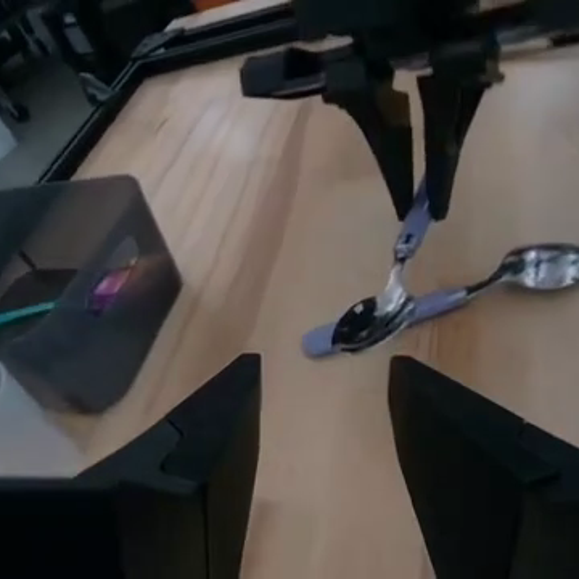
If the hand sits mid-frame, which side of it, right or left, has less room to spare because of the lilac handle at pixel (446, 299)?
Answer:
right
If air were blown at the lilac handle from the outside inward toward the photo's middle, which way would the lilac handle be pushed, left or right?
Answer:
left
